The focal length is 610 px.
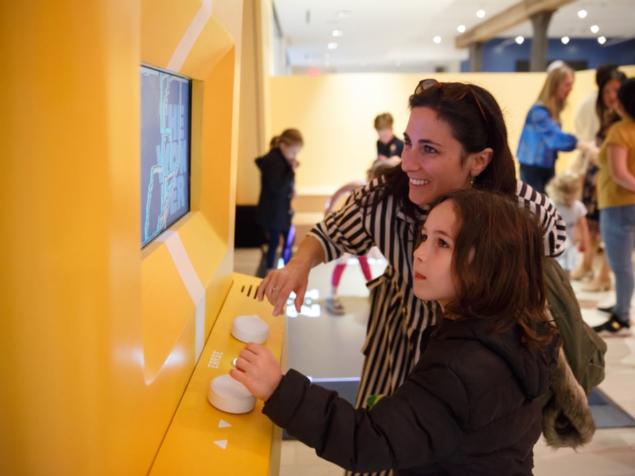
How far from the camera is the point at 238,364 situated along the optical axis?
1054 mm

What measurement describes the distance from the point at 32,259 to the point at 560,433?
4.76 ft

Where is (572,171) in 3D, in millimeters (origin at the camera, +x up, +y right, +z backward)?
(594, 2267, -5359)

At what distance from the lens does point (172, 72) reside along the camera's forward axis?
121cm

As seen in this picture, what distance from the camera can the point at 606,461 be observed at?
7.98 feet

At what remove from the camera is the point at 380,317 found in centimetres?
173

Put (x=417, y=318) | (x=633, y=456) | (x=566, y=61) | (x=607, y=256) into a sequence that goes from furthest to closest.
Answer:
(x=566, y=61)
(x=607, y=256)
(x=633, y=456)
(x=417, y=318)

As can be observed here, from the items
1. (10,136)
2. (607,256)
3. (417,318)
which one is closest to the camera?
(10,136)

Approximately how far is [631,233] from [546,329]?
9.91 ft

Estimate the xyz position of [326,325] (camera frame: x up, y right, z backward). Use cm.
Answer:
(-57, 6, -391)

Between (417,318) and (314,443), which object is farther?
(417,318)

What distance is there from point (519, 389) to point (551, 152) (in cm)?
362

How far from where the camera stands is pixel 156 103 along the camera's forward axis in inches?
44.9

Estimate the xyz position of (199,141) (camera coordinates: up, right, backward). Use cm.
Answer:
(25, -30, -154)

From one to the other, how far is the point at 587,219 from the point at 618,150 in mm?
1586

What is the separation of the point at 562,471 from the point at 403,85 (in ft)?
20.0

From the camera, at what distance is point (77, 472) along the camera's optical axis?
763 millimetres

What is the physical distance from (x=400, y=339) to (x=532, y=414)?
22.3 inches

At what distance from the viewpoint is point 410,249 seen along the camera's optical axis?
4.92 feet

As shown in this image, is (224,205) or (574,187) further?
(574,187)

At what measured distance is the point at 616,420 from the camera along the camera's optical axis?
2.77 metres

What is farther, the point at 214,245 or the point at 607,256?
the point at 607,256

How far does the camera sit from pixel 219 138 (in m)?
1.60
